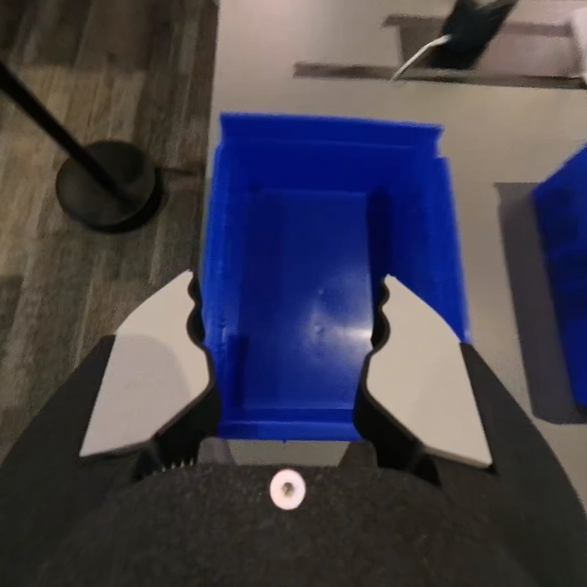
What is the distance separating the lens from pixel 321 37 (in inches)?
16.68

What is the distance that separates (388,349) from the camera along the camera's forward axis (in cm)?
8.4

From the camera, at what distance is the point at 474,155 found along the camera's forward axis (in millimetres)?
390

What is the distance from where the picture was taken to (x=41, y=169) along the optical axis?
116.7cm

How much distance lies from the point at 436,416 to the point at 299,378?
0.254 meters

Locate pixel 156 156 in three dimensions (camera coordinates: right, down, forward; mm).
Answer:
(-583, -582, 1204)

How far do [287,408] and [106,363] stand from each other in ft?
0.827

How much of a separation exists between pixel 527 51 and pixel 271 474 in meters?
0.660

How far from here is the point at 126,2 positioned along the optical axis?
1379 mm

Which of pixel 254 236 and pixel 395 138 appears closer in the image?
pixel 395 138

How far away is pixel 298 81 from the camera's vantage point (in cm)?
40.3

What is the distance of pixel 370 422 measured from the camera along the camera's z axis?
72 mm

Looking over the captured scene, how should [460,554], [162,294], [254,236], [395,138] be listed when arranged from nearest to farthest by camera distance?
[460,554] < [162,294] < [395,138] < [254,236]

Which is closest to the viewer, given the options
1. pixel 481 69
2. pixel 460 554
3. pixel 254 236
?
pixel 460 554

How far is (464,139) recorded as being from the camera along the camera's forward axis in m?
0.395

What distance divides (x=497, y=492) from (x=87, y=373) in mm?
96

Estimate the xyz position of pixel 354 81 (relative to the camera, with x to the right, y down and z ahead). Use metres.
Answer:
(0.086, -0.303, 0.408)

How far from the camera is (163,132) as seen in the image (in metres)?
1.230

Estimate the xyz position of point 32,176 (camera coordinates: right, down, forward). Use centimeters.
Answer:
(-107.5, -48.2, 115.9)

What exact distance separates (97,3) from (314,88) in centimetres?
177.3

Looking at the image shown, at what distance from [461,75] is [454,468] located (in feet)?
1.804

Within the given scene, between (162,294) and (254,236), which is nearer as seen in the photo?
(162,294)

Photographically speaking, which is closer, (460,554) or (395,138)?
(460,554)
